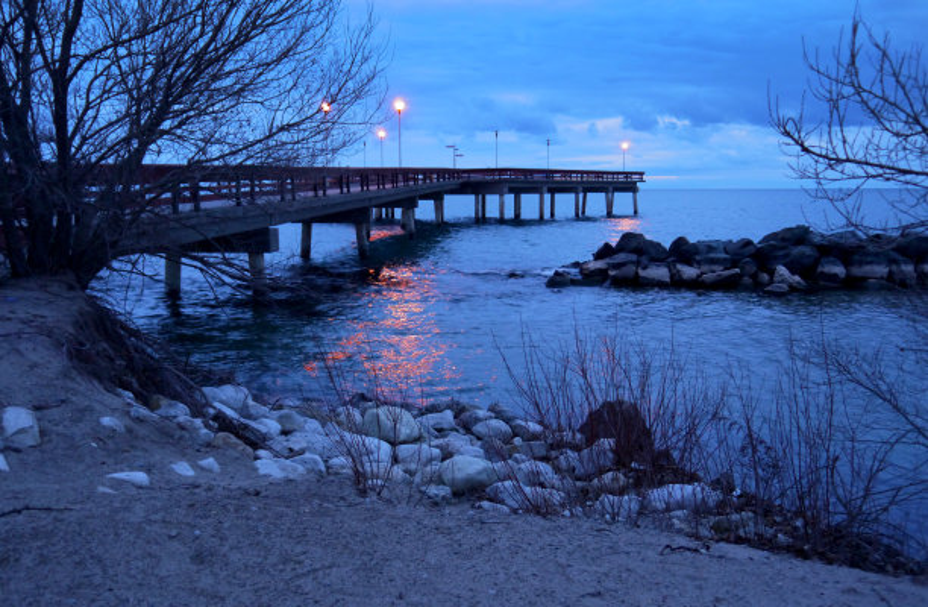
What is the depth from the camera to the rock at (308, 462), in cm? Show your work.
Opposite edges: (290, 460), (325, 465)
Actual size across the line of sight ≈ 30.7 cm
Size in the image = √((325 - 290)² + (465 - 460)²) = 35 px
Focal length ≈ 740 px
Depth = focal length · actual size / size in the image = 740 · 30.7 / 35 = 649.1 cm
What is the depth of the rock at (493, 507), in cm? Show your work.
Opposite edges: (474, 503), (511, 512)
Actual size across the line of sight ≈ 29.2 cm
Size in the image = √((511 - 474)² + (512 - 503)²) = 38 px
Depth = focal length · actual size / size in the image = 740 · 29.2 / 38 = 568.6 cm
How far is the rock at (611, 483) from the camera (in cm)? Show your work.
Opposite edges: (589, 484), (629, 483)
Actual size across the line of sight ≈ 32.1 cm
Size in the image = √((629 - 589)² + (484 - 483)²) = 40 px
Depth = focal length · actual size / size in the image = 740 · 32.1 / 40 = 593.9 cm
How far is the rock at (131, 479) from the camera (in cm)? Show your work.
Opposite edges: (107, 474), (149, 485)
Actual size across the line of sight ≈ 28.2 cm
Size in the image = √((149 - 107)² + (485 - 474)²) = 43 px
Depth = focal length · actual size / size in the image = 740 · 28.2 / 43 = 485.3 cm
